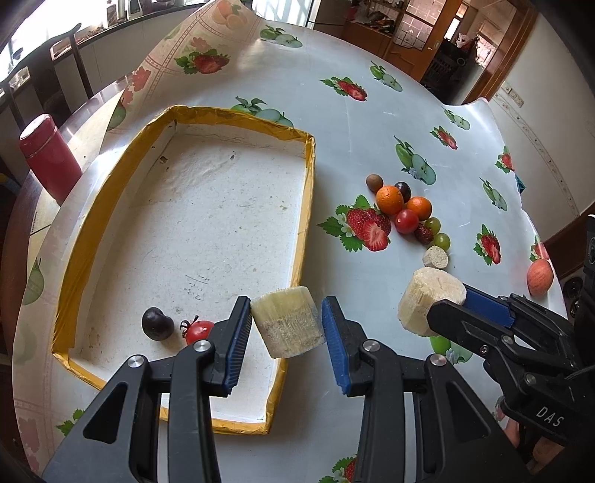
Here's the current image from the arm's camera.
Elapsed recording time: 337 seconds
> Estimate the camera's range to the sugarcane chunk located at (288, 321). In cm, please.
About 10.3 cm.
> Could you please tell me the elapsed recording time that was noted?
337 seconds
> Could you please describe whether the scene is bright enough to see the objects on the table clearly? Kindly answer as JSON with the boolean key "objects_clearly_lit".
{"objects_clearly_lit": true}
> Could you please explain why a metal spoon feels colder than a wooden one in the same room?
Metal conducts heat away from your hand faster than wood does, so it feels colder at the same temperature.
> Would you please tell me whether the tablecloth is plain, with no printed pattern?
No, the tablecloth is printed with strawberries and leaves.
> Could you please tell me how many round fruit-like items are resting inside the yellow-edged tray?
Two
